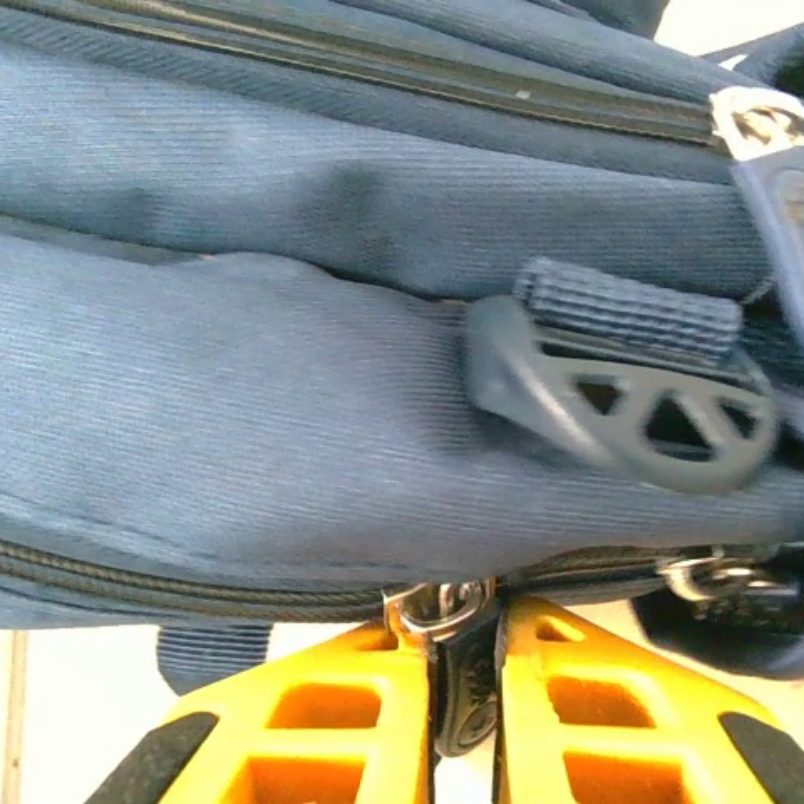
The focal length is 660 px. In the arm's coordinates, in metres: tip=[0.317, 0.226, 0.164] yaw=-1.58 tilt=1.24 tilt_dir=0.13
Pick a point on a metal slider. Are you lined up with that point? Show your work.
Metal slider: at (434, 607)
Spot straight below the gripper: (468, 636)
Gap right in the picture ≈ 0.000 m
Gap up in the picture ≈ -0.001 m
Picture right, in the arm's axes = (cos(yaw), sin(yaw)) = (cos(-1.58), sin(-1.58)) = (-0.009, -1.000)
Picture up, in the arm's axes = (-sin(yaw), cos(yaw)) = (1.000, -0.009)
Move = gap right · picture right + gap up · picture up = 0.000 · (-0.009, -1.000) + (-0.001) · (1.000, -0.009) = (-0.001, 0.000) m
New position = tip + move = (0.317, 0.226) + (-0.001, 0.000) = (0.316, 0.226) m
Length of the move = √((-0.001)² + 0.000²) = 0.001 m
Lined up (within 0.02 m)? 0.001 < 0.02, so yes
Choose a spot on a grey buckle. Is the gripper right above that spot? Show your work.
Grey buckle: at (627, 394)
Spot straight below the gripper: (468, 636)
Gap right in the picture ≈ 0.031 m
Gap up in the picture ≈ 0.011 m
Picture right, in the arm's axes = (cos(yaw), sin(yaw)) = (cos(-1.58), sin(-1.58)) = (-0.009, -1.000)
Picture up, in the arm's axes = (-sin(yaw), cos(yaw)) = (1.000, -0.009)
Move = gap right · picture right + gap up · picture up = 0.031 · (-0.009, -1.000) + 0.011 · (1.000, -0.009) = (0.011, -0.031) m
New position = tip + move = (0.317, 0.226) + (0.011, -0.031) = (0.328, 0.195) m
Length of the move = √(0.011² + (-0.031)²) = 0.033 m
Lined up (within 0.02 m)? 0.033 ≥ 0.02, so no
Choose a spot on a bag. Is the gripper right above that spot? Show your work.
Bag: at (233, 402)
Spot straight below the gripper: (468, 636)
Gap right in the picture ≈ -0.009 m
Gap up in the picture ≈ 0.010 m
Picture right, in the arm's axes = (cos(yaw), sin(yaw)) = (cos(-1.58), sin(-1.58)) = (-0.009, -1.000)
Picture up, in the arm's axes = (-sin(yaw), cos(yaw)) = (1.000, -0.009)
Move = gap right · picture right + gap up · picture up = -0.009 · (-0.009, -1.000) + 0.010 · (1.000, -0.009) = (0.010, 0.009) m
New position = tip + move = (0.317, 0.226) + (0.010, 0.009) = (0.327, 0.235) m
Length of the move = √(0.010² + 0.009²) = 0.013 m
Lined up (within 0.02 m)? 0.013 < 0.02, so yes
